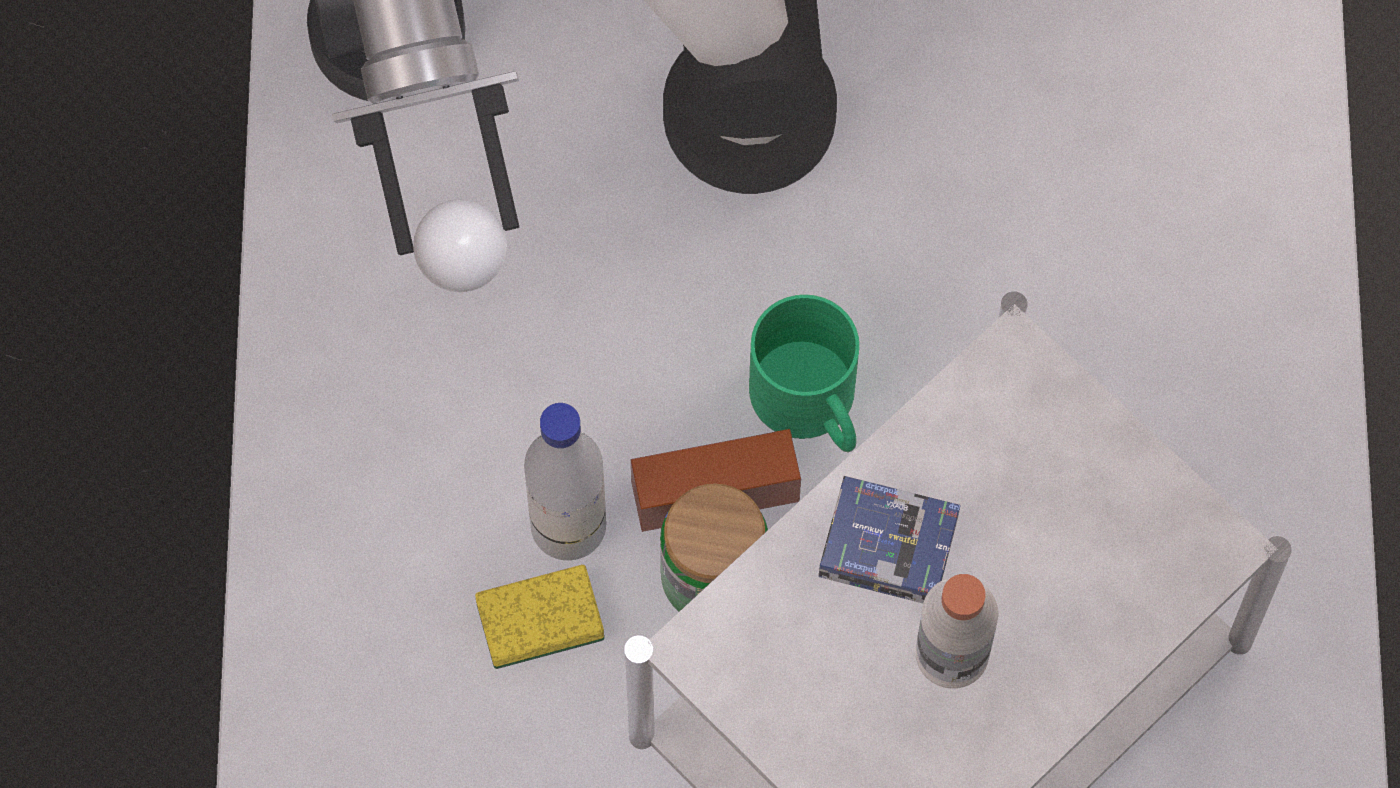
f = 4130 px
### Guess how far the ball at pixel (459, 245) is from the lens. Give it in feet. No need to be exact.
10

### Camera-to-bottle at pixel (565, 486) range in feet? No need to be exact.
10

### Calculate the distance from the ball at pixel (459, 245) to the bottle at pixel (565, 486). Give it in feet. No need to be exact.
1

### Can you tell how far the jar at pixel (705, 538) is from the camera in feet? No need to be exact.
10

